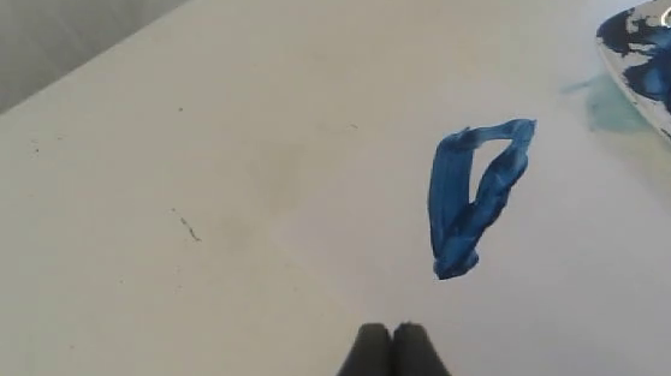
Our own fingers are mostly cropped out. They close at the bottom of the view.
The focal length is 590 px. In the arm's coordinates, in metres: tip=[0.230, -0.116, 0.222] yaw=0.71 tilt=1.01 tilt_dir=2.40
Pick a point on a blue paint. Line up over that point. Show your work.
Blue paint: pixel (461, 221)
Where the gripper would land: below the image
Gap right in the image ≈ 0.011 m
Gap up in the image ≈ 0.180 m
Image right, in the arm's axes = (cos(yaw), sin(yaw)) = (cos(0.71), sin(0.71)) = (0.758, 0.652)
Image up, in the arm's axes = (-sin(yaw), cos(yaw)) = (-0.652, 0.758)
Move = gap right × image right + gap up × image up = 0.011 × (0.758, 0.652) + 0.180 × (-0.652, 0.758) = (-0.109, 0.144) m
Goal = tip + move = (0.230, -0.116) + (-0.109, 0.144) = (0.121, 0.028) m
Length of the move = √((-0.109)² + 0.144²) = 0.181 m
Already lined up (within 0.02 m)? 0.181 ≥ 0.02, so no
